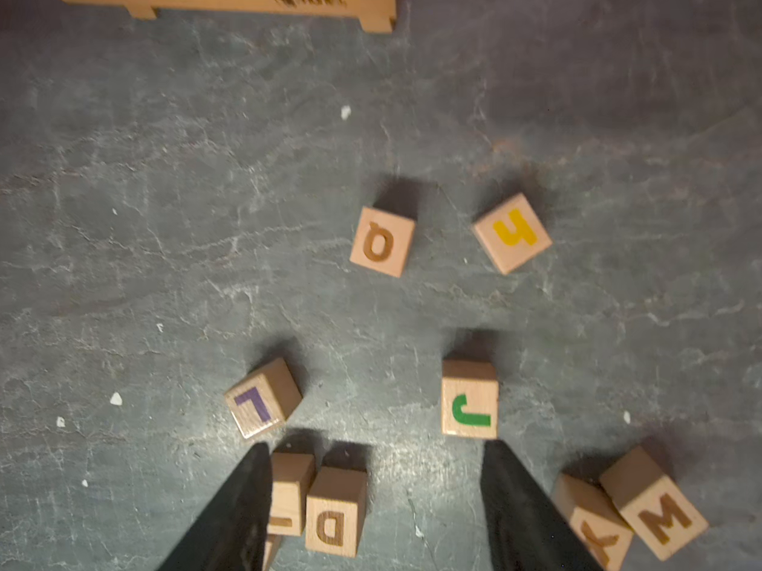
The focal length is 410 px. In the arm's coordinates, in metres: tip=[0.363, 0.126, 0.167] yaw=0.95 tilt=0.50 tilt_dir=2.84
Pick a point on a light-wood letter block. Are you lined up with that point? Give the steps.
Light-wood letter block: pixel (655, 509)
Going straight down, the gripper lands at: (419, 331)
Offset right in the image ~ 0.120 m
Offset up in the image ~ -0.074 m
Image right, in the arm's axes = (cos(yaw), sin(yaw)) = (cos(0.95), sin(0.95)) = (0.582, 0.813)
Image up, in the arm's axes = (-sin(yaw), cos(yaw)) = (-0.813, 0.582)
Move = offset right * image right + offset up * image up = 0.120 * (0.582, 0.813) + (-0.074) * (-0.813, 0.582) = (0.130, 0.054) m
Goal = tip + move = (0.363, 0.126) + (0.130, 0.054) = (0.493, 0.180) m
Distance to move = sqrt(0.130**2 + 0.054**2) = 0.141 m
Lined up (within 0.02 m)? 0.141 >= 0.02, so no
